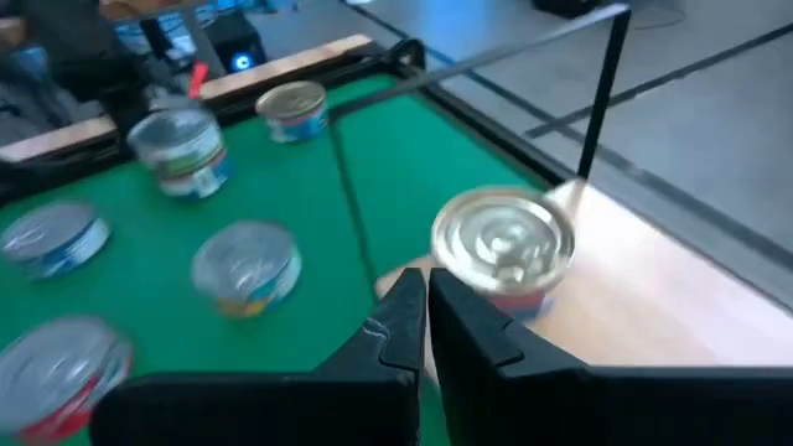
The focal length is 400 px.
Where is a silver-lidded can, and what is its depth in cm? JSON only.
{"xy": [502, 231], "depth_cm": 23.5}
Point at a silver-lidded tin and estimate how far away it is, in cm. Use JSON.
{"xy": [67, 361], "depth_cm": 28.5}
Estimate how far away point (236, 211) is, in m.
0.44
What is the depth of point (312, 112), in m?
0.50
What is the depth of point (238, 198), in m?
0.45
